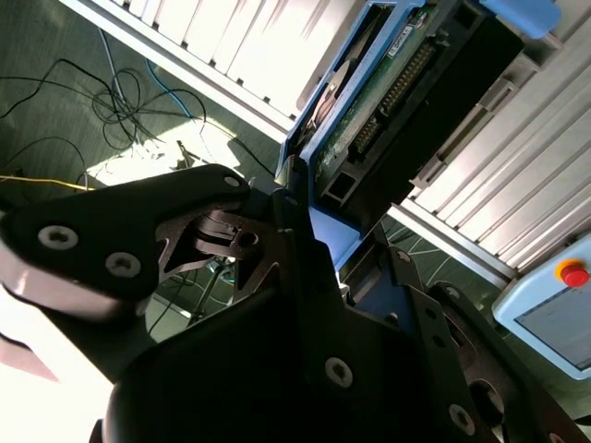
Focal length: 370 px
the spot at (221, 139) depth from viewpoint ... 1409 millimeters
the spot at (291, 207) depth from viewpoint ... 114 millimeters
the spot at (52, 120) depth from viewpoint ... 1433 millimeters
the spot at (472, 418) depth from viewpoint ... 76 millimeters
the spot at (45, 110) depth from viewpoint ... 1416 millimeters
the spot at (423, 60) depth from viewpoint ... 117 millimeters
